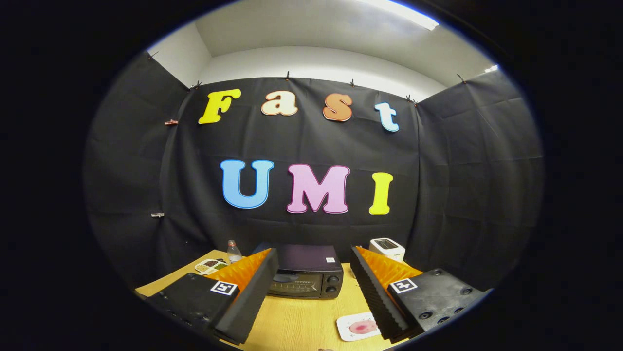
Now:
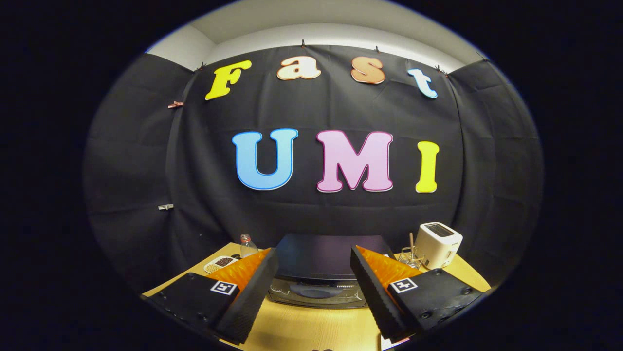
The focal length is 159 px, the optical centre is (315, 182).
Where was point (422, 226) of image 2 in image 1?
[372, 241]
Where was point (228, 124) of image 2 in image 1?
[218, 150]
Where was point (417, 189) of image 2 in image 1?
[371, 211]
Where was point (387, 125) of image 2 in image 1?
[347, 159]
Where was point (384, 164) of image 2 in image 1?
[341, 192]
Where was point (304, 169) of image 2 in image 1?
[277, 194]
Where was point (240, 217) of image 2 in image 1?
[223, 229]
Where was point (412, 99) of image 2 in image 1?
[373, 133]
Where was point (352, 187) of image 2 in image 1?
[314, 209]
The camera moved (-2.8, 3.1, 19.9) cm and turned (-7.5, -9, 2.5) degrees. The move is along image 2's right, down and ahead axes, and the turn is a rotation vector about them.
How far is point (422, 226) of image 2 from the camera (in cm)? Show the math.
Match in image 1: (372, 241)
Lens distortion: too large to triangulate
Depth by eye ≈ 56.4 cm
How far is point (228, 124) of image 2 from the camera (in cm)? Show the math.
Match in image 1: (218, 150)
Lens distortion: too large to triangulate
Depth by eye ≈ 70.3 cm
